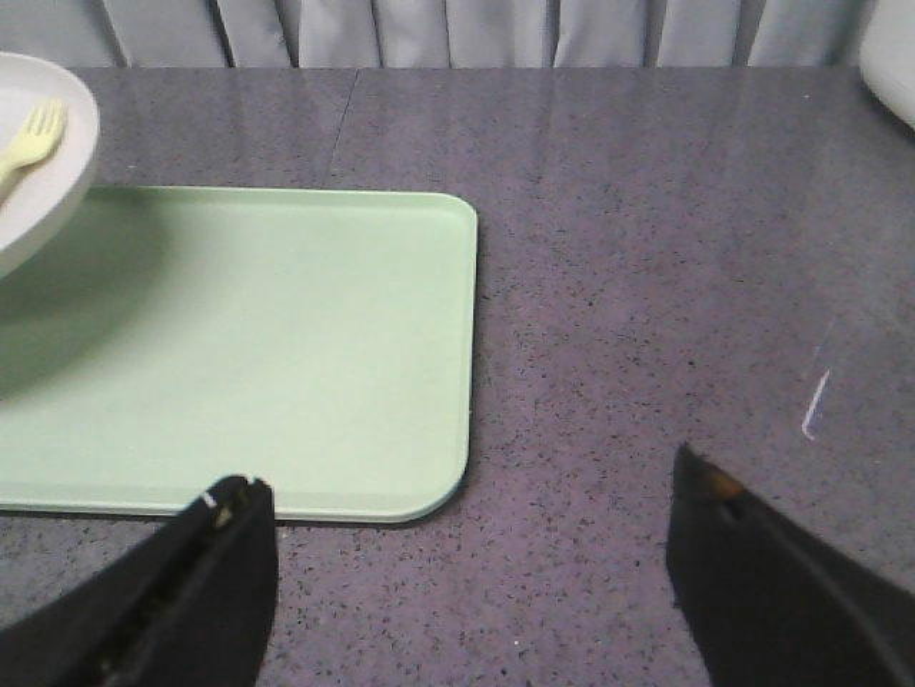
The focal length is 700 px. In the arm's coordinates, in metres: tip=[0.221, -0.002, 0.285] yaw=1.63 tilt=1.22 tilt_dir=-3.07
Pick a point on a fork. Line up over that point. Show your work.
Fork: at (36, 139)
Where the gripper would land: below the picture
Offset right in the picture ~ -0.248 m
Offset up in the picture ~ 0.314 m
Picture right, in the arm's axes = (cos(yaw), sin(yaw)) = (cos(1.63), sin(1.63)) = (-0.059, 0.998)
Picture up, in the arm's axes = (-sin(yaw), cos(yaw)) = (-0.998, -0.059)
Move = offset right * picture right + offset up * picture up = -0.248 * (-0.059, 0.998) + 0.314 * (-0.998, -0.059) = (-0.299, -0.266) m
New position = tip + move = (0.221, -0.002) + (-0.299, -0.266) = (-0.078, -0.268) m
Distance to move = sqrt((-0.299)**2 + (-0.266)**2) = 0.400 m
Already lined up (within 0.02 m)? 0.400 >= 0.02, so no
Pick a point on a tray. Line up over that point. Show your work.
Tray: at (198, 335)
Where the gripper would land: below the picture
Offset right in the picture ~ -0.157 m
Offset up in the picture ~ 0.237 m
Picture right, in the arm's axes = (cos(yaw), sin(yaw)) = (cos(1.63), sin(1.63)) = (-0.059, 0.998)
Picture up, in the arm's axes = (-sin(yaw), cos(yaw)) = (-0.998, -0.059)
Move = offset right * picture right + offset up * picture up = -0.157 * (-0.059, 0.998) + 0.237 * (-0.998, -0.059) = (-0.227, -0.171) m
New position = tip + move = (0.221, -0.002) + (-0.227, -0.171) = (-0.006, -0.173) m
Distance to move = sqrt((-0.227)**2 + (-0.171)**2) = 0.284 m
Already lined up (within 0.02 m)? 0.284 >= 0.02, so no
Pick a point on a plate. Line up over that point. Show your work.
Plate: at (49, 192)
Where the gripper would land: below the picture
Offset right in the picture ~ -0.228 m
Offset up in the picture ~ 0.275 m
Picture right, in the arm's axes = (cos(yaw), sin(yaw)) = (cos(1.63), sin(1.63)) = (-0.059, 0.998)
Picture up, in the arm's axes = (-sin(yaw), cos(yaw)) = (-0.998, -0.059)
Move = offset right * picture right + offset up * picture up = -0.228 * (-0.059, 0.998) + 0.275 * (-0.998, -0.059) = (-0.261, -0.244) m
New position = tip + move = (0.221, -0.002) + (-0.261, -0.244) = (-0.040, -0.246) m
Distance to move = sqrt((-0.261)**2 + (-0.244)**2) = 0.357 m
Already lined up (within 0.02 m)? 0.357 >= 0.02, so no
